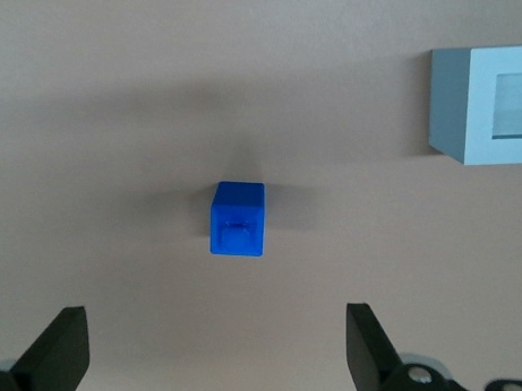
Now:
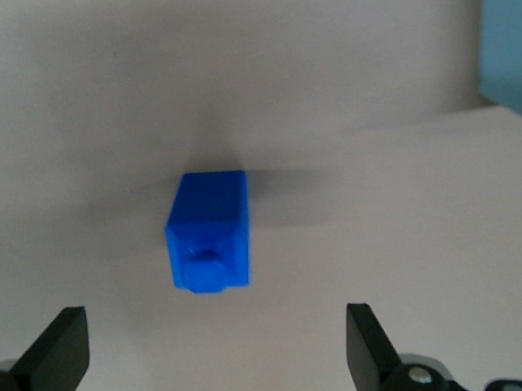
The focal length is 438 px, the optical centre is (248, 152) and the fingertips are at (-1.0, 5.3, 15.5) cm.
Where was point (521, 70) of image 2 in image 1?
[449, 127]
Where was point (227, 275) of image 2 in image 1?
[250, 243]
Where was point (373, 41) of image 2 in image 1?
[359, 102]
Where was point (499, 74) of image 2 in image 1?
[439, 129]
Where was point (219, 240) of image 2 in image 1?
[247, 218]
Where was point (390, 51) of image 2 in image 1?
[370, 110]
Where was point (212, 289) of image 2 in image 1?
[239, 251]
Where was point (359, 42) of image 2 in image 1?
[350, 102]
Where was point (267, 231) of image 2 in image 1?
[276, 231]
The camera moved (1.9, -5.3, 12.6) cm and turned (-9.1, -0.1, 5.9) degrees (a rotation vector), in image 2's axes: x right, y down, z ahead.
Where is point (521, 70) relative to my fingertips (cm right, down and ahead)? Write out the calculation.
Same point in image 1: (449, 127)
Lens distortion: small
With the camera's turn undone = (449, 127) rotated by (9.1, 0.1, -5.9) degrees = (448, 35)
Parallax in x = 448 - 521 = -73 px
Pixels from centre = 448 - 248 = 200 px
Depth = (focal length × move right - pixels from centre × move ahead) / parallax = (438 × 1.9 - 200 × 12.6) / (-73) = (832.2 - 2520) / (-73) = -1687.8 / (-73) = 23.1 cm
Right of the camera ≈ 14.5 cm
Down from the camera ≈ -4.4 cm
From the fingertips = (right, down, depth) - fingertips = (14.5, -4.4, 23.1) - (-1.0, 5.3, 15.5) = (15.5, -9.7, 7.6) cm
Between the fingers? no
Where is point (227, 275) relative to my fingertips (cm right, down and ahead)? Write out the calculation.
Same point in image 1: (250, 243)
Lens distortion: small
With the camera's turn undone = (250, 243) rotated by (9.1, 0.1, -5.9) degrees = (256, 172)
Parallax in y = 172 - 275 = -103 px
Pixels from centre = 172 - 152 = 20 px
Depth = (focal length × move down - pixels from centre × move ahead) / parallax = (438 × (-5.3) - 20 × 12.6) / (-103) = (-2321.4 - 252) / (-103) = -2573.4 / (-103) = 25.0 cm
Right of the camera = (x - centre x) × depth / focal length = (227 - 248) × 25.0 / 438 = -1.2 cm
Down from the camera = (y - centre y) × depth / focal length = (275 - 152) × 25.0 / 438 = 7.0 cm
From the fingertips = (right, down, depth) - fingertips = (-1.2, 7.0, 25.0) - (-1.0, 5.3, 15.5) = (-0.2, 1.7, 9.5) cm
Between the fingers? no
